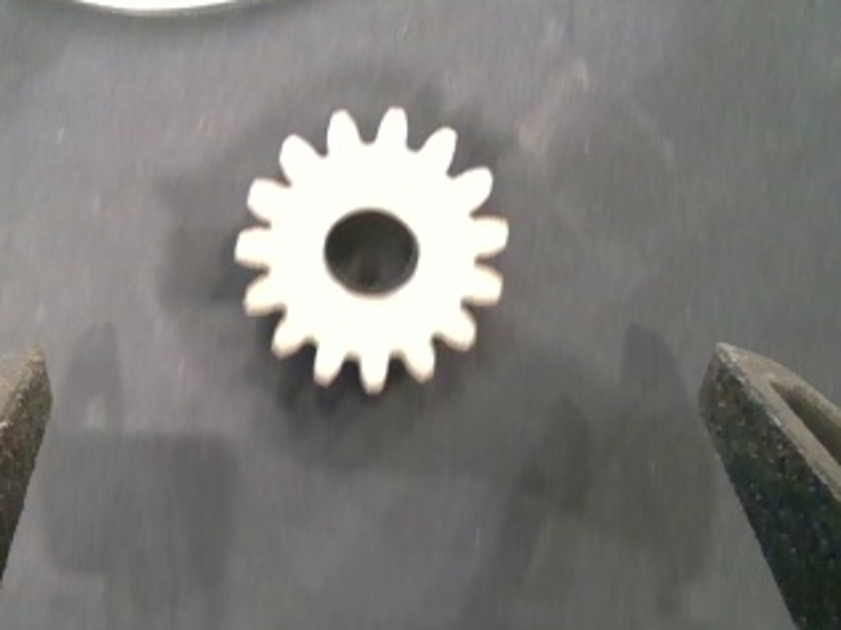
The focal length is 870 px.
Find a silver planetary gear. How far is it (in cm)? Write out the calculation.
Position in the image: (381, 304)
Edges: (354, 359), (393, 110)
Span in the image = sqrt((393 - 354)**2 + (359 - 110)**2) = 252 px
Real span ~ 4.1 cm
Depth = focal length * real span / span in the image = 870 * 4.1 / 252 = 14.2 cm
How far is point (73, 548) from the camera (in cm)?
17.6
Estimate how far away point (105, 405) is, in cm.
16.8
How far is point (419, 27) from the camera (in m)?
0.15
